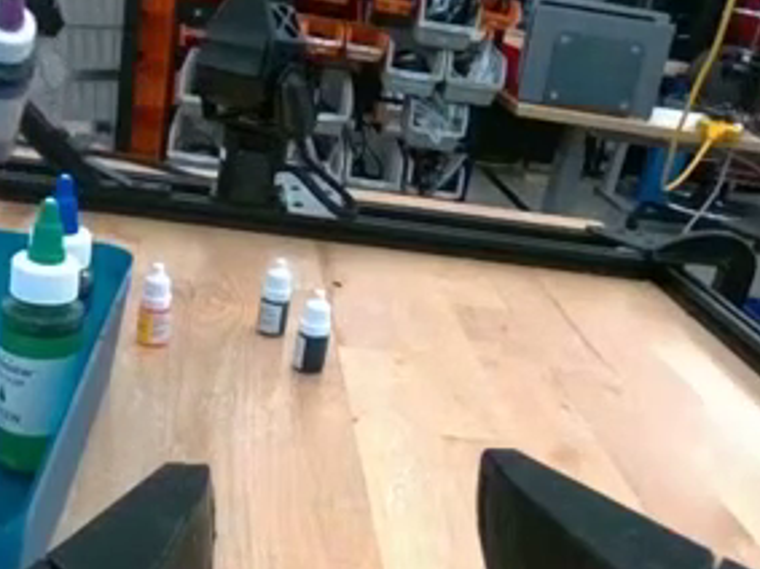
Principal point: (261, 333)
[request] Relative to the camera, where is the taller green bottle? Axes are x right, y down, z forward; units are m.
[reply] -0.090, -0.006, 0.347
